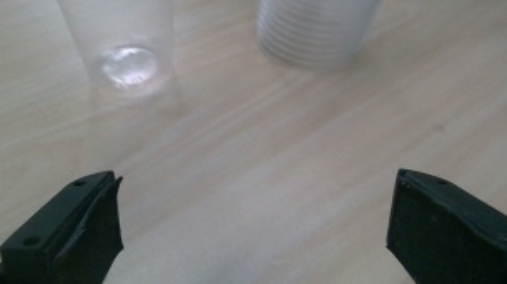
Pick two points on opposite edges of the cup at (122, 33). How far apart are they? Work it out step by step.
Actual size ~ 5.2 cm
Edge pixels: (72, 33), (173, 33)
Size in the image = 173 - 72 = 101 px
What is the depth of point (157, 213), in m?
0.166
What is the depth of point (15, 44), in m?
0.224
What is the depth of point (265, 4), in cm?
21.6
